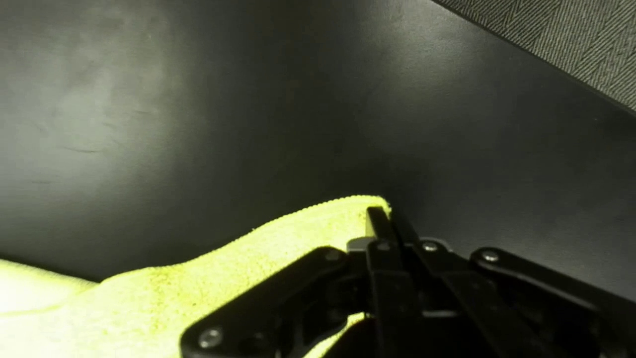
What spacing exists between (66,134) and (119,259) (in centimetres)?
8.8

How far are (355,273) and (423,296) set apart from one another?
0.92 inches

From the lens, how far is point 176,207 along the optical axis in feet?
0.749

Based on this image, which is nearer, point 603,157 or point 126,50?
point 603,157

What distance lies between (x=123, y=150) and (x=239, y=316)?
18.2 centimetres

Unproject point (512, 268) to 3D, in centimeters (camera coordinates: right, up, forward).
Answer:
(6.0, -2.7, 11.3)

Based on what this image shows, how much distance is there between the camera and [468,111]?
0.204 metres

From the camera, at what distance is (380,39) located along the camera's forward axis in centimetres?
20.8

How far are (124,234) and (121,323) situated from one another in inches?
2.24

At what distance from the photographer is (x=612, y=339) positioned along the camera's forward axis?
0.091 m

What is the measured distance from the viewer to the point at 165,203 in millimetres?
229

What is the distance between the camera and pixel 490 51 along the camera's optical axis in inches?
7.90

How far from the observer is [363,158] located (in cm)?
21.2

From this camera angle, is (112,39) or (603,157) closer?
(603,157)

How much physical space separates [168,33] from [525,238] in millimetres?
242

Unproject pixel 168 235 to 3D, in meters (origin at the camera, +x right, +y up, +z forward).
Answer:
(-0.095, -0.034, 0.230)

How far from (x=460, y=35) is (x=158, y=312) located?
22.5 centimetres

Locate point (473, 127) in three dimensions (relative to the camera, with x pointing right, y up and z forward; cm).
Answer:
(8.6, 3.0, 20.4)

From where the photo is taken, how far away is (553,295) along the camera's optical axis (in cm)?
10.2

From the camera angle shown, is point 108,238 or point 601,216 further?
point 108,238

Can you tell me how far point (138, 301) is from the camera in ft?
0.666
